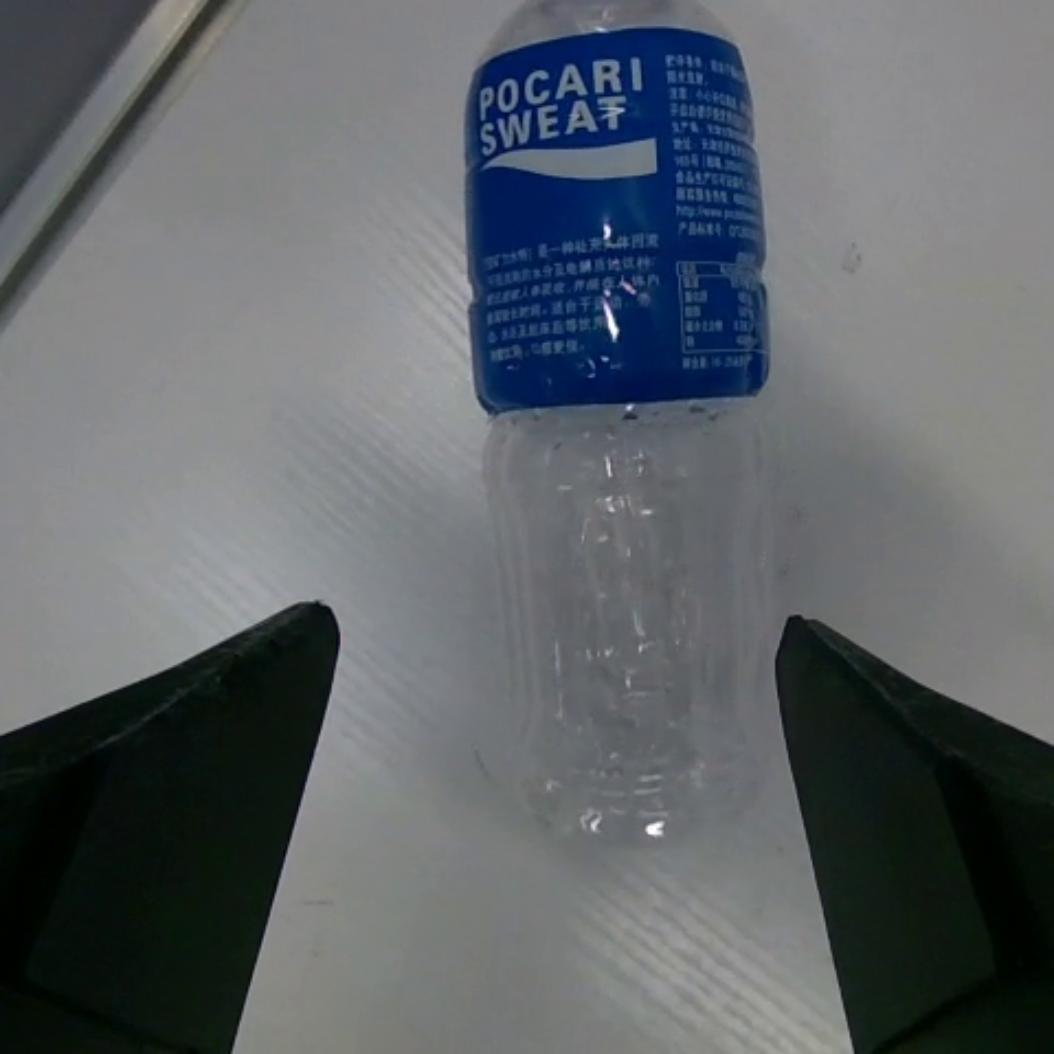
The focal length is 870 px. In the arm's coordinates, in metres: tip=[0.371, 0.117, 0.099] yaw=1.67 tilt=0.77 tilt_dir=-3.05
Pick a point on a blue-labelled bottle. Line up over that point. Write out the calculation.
Blue-labelled bottle: at (633, 657)
Spot straight below the gripper: (563, 560)
Error right in the picture ≈ 0.019 m
Error up in the picture ≈ -0.027 m
Picture right, in the arm's axes = (cos(yaw), sin(yaw)) = (cos(1.67), sin(1.67)) = (-0.099, 0.995)
Picture up, in the arm's axes = (-sin(yaw), cos(yaw)) = (-0.995, -0.099)
Move = error right × picture right + error up × picture up = 0.019 × (-0.099, 0.995) + (-0.027) × (-0.995, -0.099) = (0.025, 0.022) m
Goal = tip + move = (0.371, 0.117) + (0.025, 0.022) = (0.396, 0.139) m
Length of the move = √(0.025² + 0.022²) = 0.033 m
Lined up before moving (within 0.02 m)? 0.033 ≥ 0.02, so no
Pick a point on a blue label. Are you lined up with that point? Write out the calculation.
Blue label: at (602, 273)
Spot straight below the gripper: (563, 560)
Error right in the picture ≈ 0.009 m
Error up in the picture ≈ 0.063 m
Picture right, in the arm's axes = (cos(yaw), sin(yaw)) = (cos(1.67), sin(1.67)) = (-0.099, 0.995)
Picture up, in the arm's axes = (-sin(yaw), cos(yaw)) = (-0.995, -0.099)
Move = error right × picture right + error up × picture up = 0.009 × (-0.099, 0.995) + 0.063 × (-0.995, -0.099) = (-0.064, 0.003) m
Goal = tip + move = (0.371, 0.117) + (-0.064, 0.003) = (0.307, 0.120) m
Length of the move = √((-0.064)² + 0.003²) = 0.064 m
Lined up (within 0.02 m)? 0.064 ≥ 0.02, so no
